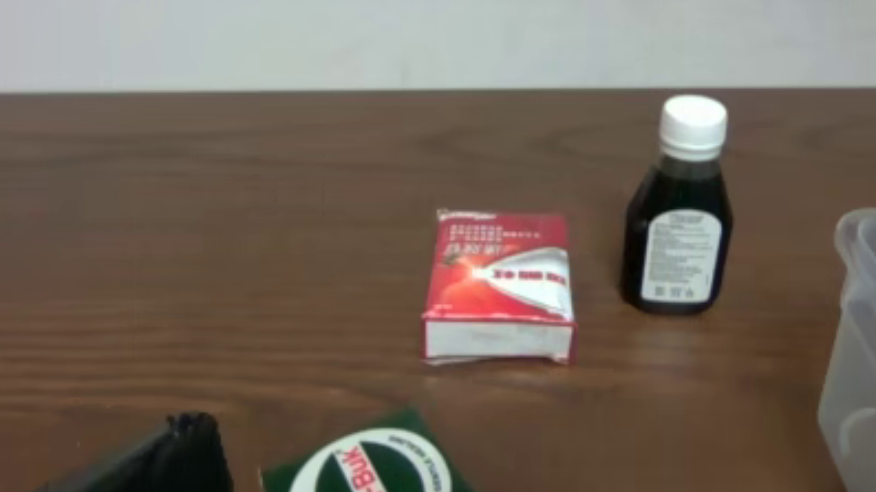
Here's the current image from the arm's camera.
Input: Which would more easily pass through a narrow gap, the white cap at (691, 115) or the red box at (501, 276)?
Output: the white cap
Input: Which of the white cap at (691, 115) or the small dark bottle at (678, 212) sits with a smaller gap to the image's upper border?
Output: the white cap
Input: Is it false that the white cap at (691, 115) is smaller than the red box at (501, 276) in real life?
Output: no
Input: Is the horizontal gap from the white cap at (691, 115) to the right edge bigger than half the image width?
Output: no
